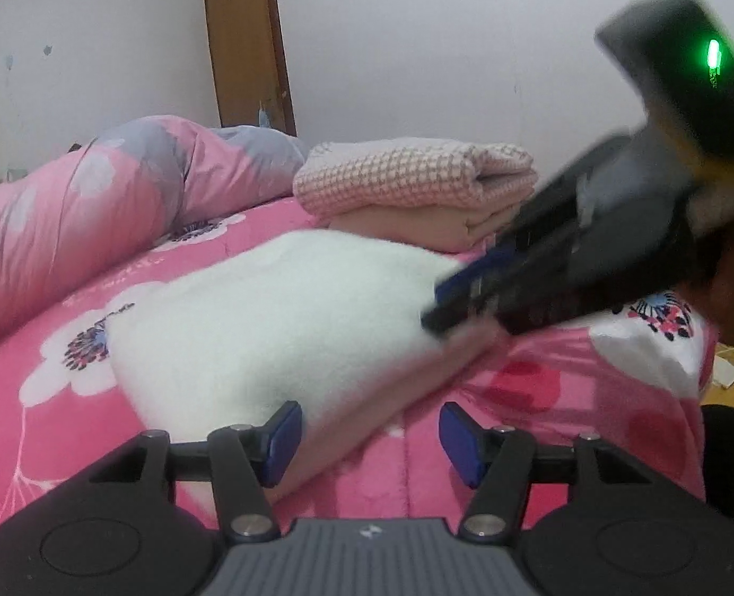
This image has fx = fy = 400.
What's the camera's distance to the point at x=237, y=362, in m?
0.18 m
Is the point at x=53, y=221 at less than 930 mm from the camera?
yes
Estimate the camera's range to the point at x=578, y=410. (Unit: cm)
19 cm
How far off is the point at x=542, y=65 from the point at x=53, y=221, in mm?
1383 mm
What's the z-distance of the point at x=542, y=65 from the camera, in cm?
105 cm
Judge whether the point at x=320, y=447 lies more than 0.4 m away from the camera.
no
